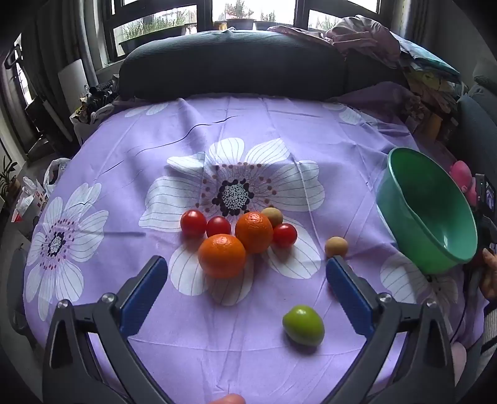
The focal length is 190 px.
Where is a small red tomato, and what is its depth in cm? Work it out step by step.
Location: (283, 233)
Endpoints: (285, 223), (285, 247)
Apparent span = 247 - 223 = 24 px
Physical span ≈ 2.6 cm
Distance from the camera = focal length * physical span / apparent span = 190 * 2.6 / 24 = 20.6 cm
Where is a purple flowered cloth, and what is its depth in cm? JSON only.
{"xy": [230, 156], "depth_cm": 26.1}
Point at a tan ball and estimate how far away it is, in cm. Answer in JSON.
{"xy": [335, 246], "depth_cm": 18.8}
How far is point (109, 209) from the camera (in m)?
0.221
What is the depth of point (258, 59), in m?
0.430
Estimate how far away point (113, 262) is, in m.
0.168
